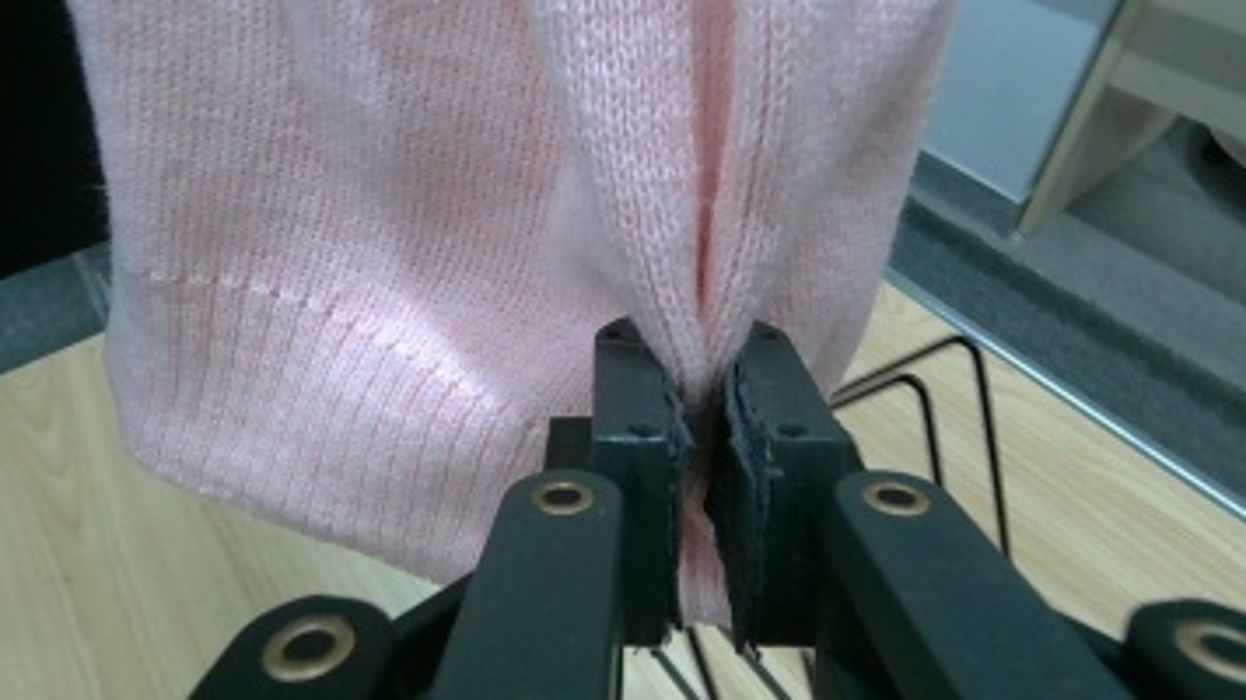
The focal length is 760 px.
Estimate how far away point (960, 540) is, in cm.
6.3
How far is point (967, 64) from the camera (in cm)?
134.8
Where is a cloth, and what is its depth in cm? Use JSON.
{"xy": [484, 127], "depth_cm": 11.2}
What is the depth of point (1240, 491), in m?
1.06
